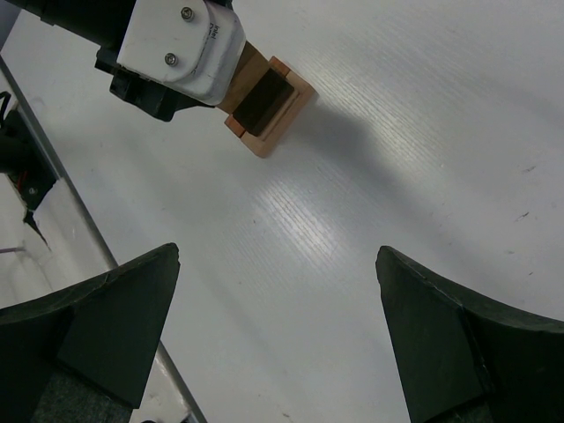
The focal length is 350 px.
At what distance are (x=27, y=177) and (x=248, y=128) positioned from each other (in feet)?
1.538

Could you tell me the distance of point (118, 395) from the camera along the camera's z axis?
99mm

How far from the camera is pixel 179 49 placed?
0.489 feet

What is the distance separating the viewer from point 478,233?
274 millimetres

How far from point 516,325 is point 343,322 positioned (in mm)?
266

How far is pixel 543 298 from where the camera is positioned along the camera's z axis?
0.825 feet

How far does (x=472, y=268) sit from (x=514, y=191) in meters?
0.067

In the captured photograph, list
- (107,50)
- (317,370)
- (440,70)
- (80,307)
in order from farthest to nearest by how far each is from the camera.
(317,370) → (440,70) → (107,50) → (80,307)

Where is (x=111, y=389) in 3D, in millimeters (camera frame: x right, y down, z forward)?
(-49, 50, 95)

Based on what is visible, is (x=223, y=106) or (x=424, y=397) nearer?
(x=424, y=397)

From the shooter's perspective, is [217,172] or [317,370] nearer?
[317,370]

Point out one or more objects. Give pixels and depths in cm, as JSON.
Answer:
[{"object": "tower", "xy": [264, 104], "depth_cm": 32.5}]

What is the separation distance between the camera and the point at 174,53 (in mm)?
150

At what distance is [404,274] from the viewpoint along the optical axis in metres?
0.112

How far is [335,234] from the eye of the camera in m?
0.329

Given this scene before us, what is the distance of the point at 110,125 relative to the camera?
49.8 cm

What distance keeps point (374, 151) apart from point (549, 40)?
6.03 inches

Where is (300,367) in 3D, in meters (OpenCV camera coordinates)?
(0.011, 0.152, 0.334)
